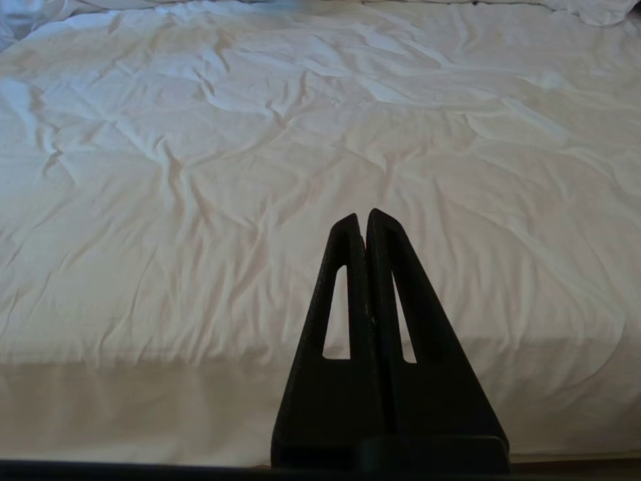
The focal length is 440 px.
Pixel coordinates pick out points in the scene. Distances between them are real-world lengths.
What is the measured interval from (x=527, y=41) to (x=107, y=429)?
1071 mm

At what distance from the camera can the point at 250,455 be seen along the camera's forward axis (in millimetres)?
506

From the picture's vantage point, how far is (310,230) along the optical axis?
511mm

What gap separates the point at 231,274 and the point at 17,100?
615 millimetres

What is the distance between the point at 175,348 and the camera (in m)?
0.437

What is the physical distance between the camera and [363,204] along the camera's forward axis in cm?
54.2

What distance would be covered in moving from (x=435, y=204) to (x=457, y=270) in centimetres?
10.8

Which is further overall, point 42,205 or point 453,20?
point 453,20

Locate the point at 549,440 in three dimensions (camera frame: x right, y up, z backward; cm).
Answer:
(27.7, -24.3, -51.4)

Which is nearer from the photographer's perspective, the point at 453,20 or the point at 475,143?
the point at 475,143

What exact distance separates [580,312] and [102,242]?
20.91 inches

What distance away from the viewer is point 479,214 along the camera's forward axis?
52.3 centimetres

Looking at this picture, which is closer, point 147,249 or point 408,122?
point 147,249

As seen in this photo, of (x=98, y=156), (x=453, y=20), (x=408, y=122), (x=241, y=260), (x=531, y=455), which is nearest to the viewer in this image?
(x=241, y=260)

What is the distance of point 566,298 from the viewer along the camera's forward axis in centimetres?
44.2

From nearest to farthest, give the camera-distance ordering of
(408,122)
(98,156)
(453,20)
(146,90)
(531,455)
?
(531,455) < (98,156) < (408,122) < (146,90) < (453,20)

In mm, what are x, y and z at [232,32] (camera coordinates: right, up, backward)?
(-213, 496, -1031)

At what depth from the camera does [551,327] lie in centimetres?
43.0

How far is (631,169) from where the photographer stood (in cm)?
57.7

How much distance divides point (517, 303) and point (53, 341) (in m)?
0.481

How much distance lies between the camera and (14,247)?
50.7cm

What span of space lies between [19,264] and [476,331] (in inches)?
20.04

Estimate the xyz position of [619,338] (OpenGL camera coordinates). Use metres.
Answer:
(0.300, -0.098, -0.426)
